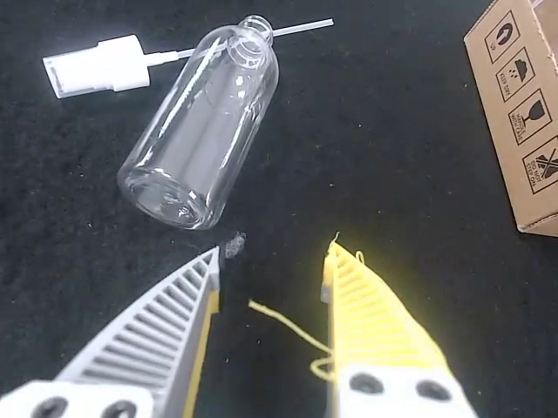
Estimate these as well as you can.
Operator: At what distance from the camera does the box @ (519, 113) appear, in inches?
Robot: 9.6 inches
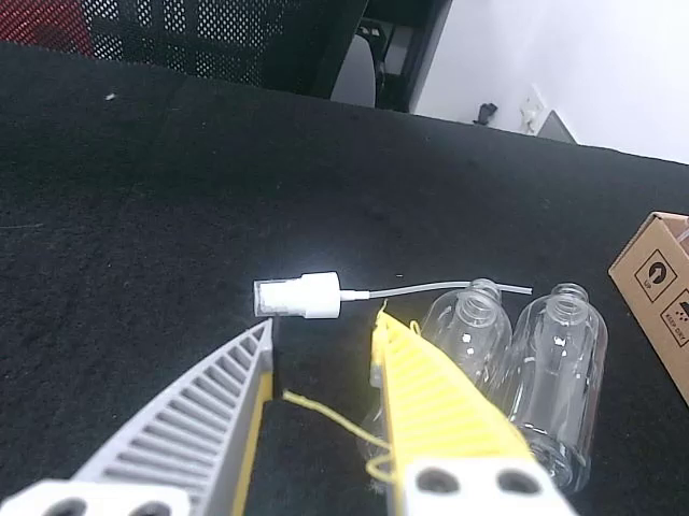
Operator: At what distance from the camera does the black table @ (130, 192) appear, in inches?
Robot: 11.6 inches
